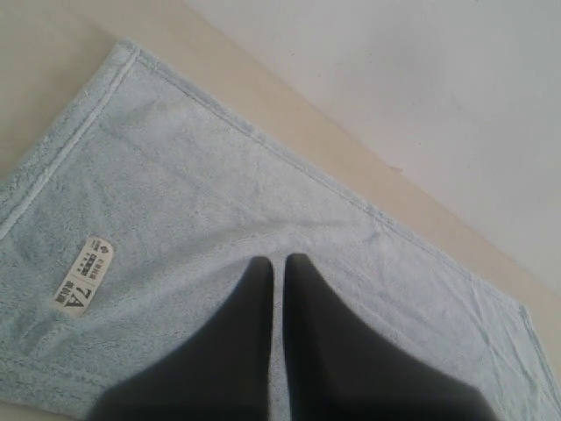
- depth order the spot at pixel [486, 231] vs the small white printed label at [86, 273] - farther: spot at pixel [486, 231]
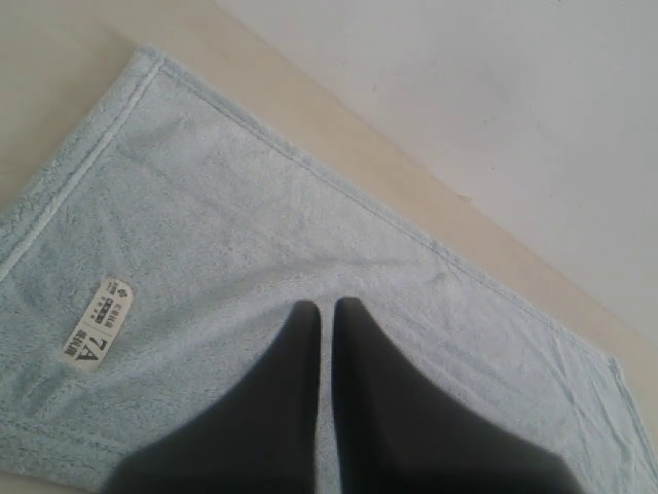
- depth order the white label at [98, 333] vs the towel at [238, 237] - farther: towel
